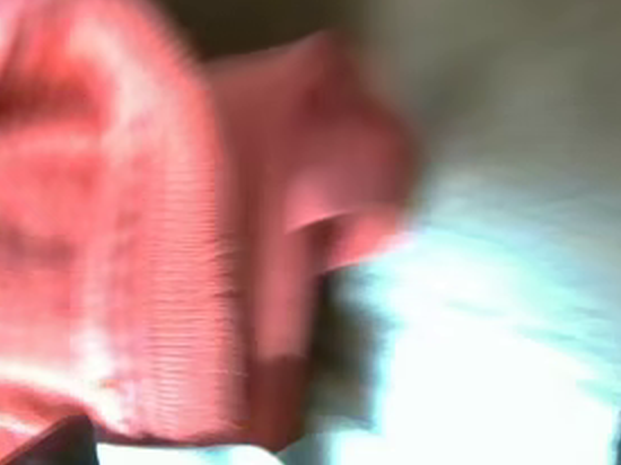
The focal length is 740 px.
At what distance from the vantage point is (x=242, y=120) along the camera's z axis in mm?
124

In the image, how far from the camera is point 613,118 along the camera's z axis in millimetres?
121

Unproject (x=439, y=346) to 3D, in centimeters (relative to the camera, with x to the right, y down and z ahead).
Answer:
(2.6, 2.3, 14.6)

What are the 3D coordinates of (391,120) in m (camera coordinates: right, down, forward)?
(0.015, -0.021, 0.136)

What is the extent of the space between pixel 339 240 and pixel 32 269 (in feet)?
0.202

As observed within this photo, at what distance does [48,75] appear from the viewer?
146 millimetres

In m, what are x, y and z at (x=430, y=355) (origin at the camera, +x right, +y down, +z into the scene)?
(0.024, 0.025, 0.148)

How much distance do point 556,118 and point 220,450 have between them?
0.275 feet

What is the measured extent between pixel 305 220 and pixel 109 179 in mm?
37

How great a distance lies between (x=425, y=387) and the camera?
150 millimetres

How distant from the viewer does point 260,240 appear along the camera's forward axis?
12.8cm

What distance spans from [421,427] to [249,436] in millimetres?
39

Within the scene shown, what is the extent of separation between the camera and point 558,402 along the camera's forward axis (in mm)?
138

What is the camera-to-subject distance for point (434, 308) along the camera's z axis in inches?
5.69

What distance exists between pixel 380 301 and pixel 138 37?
69 millimetres

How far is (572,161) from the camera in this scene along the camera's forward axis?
12.6 centimetres

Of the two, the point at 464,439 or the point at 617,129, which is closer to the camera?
the point at 617,129

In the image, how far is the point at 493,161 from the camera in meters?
0.132

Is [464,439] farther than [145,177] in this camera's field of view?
Yes
